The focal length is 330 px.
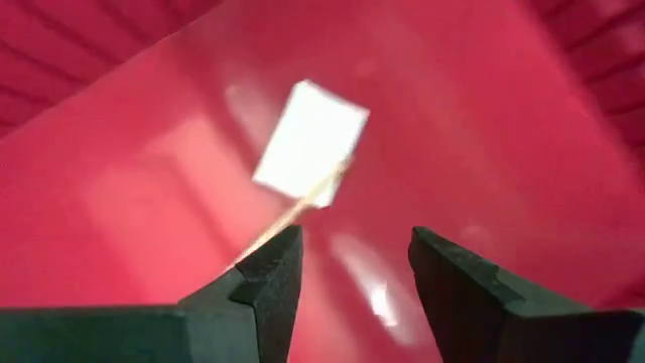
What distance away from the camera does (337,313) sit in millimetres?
265

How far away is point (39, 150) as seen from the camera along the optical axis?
0.258 metres

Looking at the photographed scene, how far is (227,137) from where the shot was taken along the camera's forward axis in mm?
269

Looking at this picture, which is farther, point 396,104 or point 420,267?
point 396,104

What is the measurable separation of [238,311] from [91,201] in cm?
27.4

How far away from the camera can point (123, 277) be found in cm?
26.0

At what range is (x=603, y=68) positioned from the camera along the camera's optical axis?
0.247 m

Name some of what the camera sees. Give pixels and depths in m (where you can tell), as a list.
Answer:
- thin stick (292,218)
- small white card (309,141): 0.259 m

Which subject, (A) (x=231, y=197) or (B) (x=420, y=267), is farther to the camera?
(A) (x=231, y=197)

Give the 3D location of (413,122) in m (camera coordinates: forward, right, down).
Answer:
(0.276, 0.072, -0.050)

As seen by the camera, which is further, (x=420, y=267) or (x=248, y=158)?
(x=248, y=158)

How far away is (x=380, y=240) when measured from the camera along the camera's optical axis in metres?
0.270

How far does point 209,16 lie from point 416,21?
0.176m

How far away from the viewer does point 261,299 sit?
62 millimetres

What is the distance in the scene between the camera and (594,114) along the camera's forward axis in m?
0.274

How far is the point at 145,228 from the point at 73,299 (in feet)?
0.254

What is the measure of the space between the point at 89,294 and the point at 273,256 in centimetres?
25.9

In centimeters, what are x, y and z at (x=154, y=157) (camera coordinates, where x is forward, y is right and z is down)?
(26.6, -14.3, -1.9)
